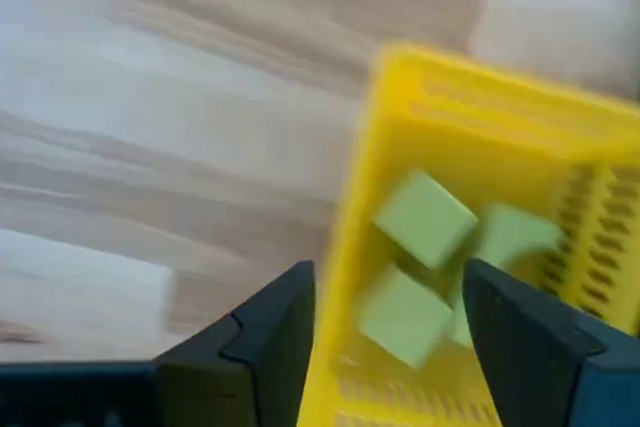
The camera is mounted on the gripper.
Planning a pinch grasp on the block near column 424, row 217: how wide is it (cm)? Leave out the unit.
3.3
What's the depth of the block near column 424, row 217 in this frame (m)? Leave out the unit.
0.167
